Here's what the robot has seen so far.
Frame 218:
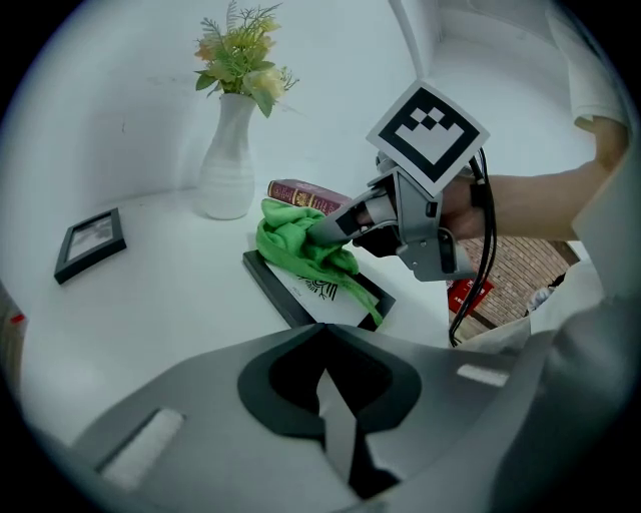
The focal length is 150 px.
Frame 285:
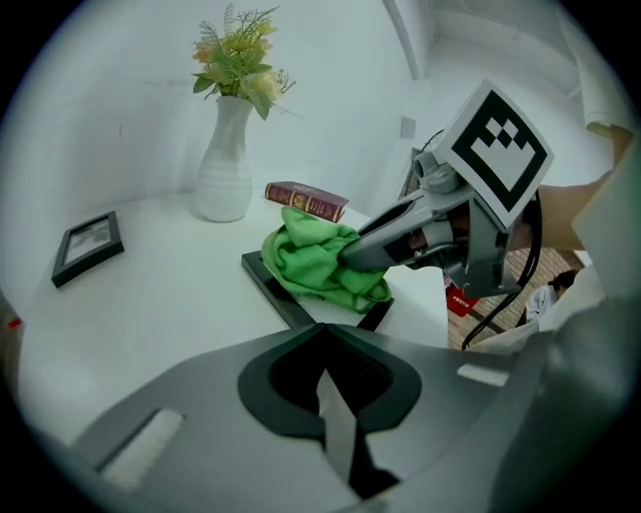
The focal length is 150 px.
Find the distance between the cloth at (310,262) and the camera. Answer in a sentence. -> The cloth at (310,262) lies at roughly 13.7 cm from the camera.
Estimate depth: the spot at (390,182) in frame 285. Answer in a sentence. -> In camera coordinates, the spot at (390,182) in frame 285 has a depth of 158.5 cm.
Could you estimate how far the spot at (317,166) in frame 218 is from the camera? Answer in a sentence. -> The spot at (317,166) in frame 218 is at a depth of 65.1 cm.
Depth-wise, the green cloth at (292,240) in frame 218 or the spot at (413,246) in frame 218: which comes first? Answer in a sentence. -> Measured from the camera, the closer of the green cloth at (292,240) in frame 218 and the spot at (413,246) in frame 218 is the spot at (413,246) in frame 218.
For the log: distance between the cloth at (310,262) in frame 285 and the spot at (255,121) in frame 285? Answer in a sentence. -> The actual distance between the cloth at (310,262) in frame 285 and the spot at (255,121) in frame 285 is close to 50.2 cm.
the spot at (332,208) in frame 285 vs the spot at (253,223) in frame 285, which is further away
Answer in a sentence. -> Of the spot at (332,208) in frame 285 and the spot at (253,223) in frame 285, the one sitting further away is the spot at (332,208) in frame 285.
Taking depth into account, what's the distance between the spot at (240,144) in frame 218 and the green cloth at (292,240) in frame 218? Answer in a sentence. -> The spot at (240,144) in frame 218 and the green cloth at (292,240) in frame 218 are 18.1 cm apart.
